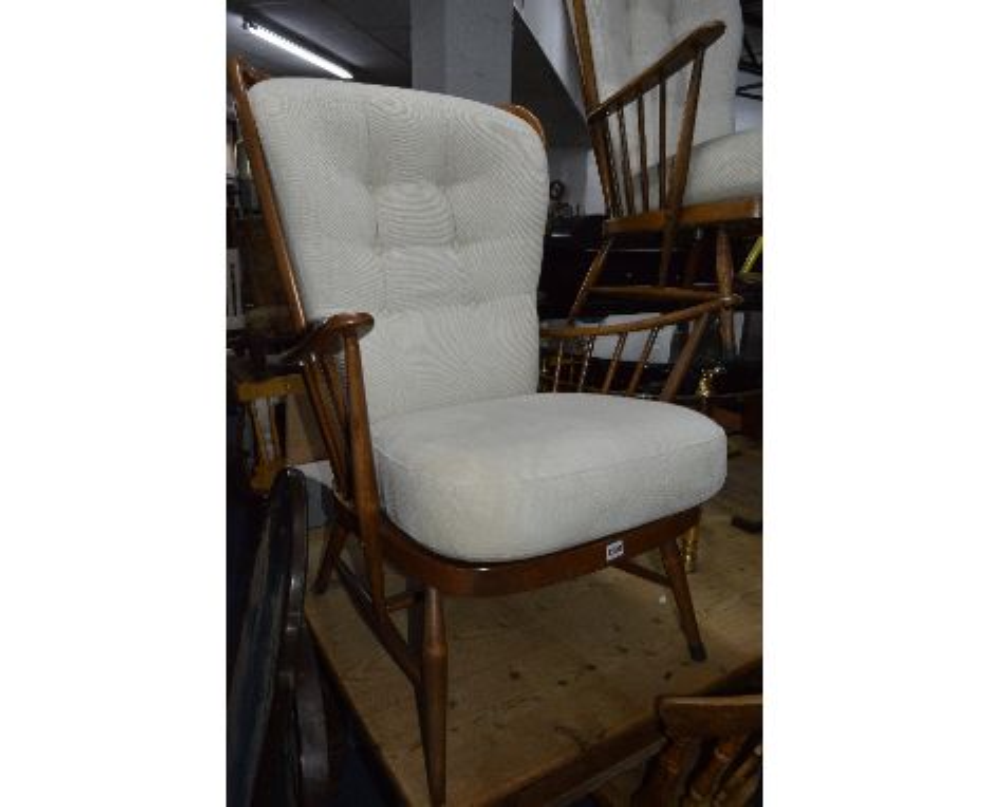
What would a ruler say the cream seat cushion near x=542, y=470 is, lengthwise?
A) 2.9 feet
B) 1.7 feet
B
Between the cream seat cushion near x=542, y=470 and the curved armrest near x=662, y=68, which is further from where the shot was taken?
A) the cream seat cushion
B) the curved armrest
B
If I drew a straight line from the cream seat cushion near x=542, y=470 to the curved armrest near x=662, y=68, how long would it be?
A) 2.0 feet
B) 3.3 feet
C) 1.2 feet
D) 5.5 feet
B
